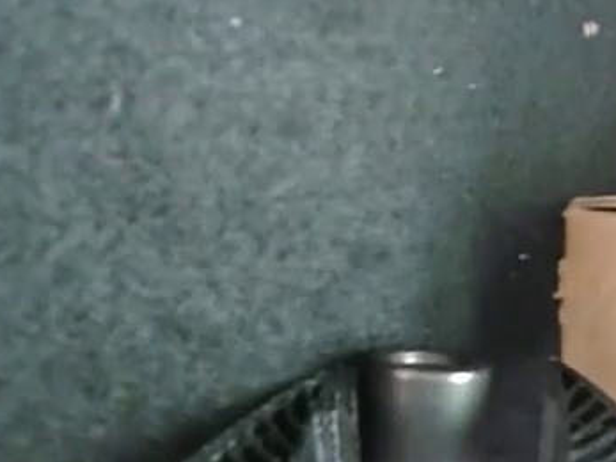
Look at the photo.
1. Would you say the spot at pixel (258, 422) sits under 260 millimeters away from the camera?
Yes
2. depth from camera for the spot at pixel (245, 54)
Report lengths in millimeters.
120
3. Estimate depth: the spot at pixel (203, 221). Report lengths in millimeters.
121
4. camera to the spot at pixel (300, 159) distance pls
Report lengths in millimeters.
125
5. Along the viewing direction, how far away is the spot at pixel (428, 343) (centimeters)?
13.7
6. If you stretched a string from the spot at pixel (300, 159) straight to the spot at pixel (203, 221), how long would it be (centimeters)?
1.8
